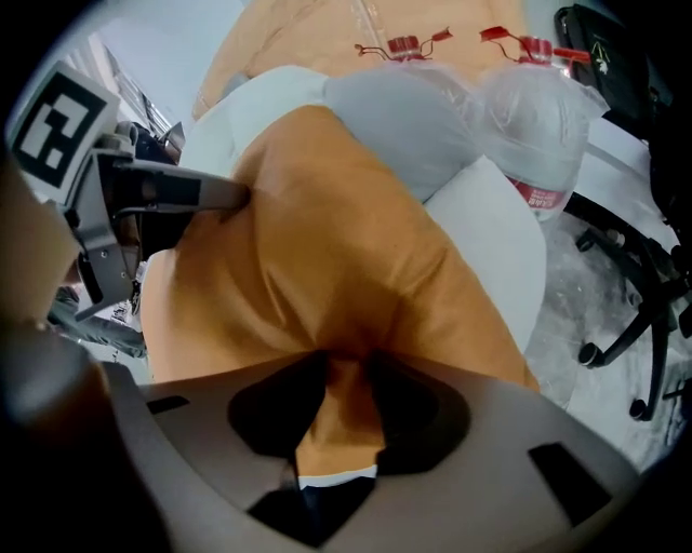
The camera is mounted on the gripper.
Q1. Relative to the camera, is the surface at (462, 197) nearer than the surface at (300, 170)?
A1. no

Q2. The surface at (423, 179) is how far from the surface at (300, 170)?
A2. about 152 millimetres

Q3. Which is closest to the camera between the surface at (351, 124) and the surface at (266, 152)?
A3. the surface at (266, 152)

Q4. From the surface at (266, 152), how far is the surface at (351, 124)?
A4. about 127 millimetres

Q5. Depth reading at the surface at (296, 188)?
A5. about 113 millimetres

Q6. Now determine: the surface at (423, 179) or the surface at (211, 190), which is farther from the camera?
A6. the surface at (423, 179)

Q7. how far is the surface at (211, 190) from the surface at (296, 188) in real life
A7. about 76 millimetres

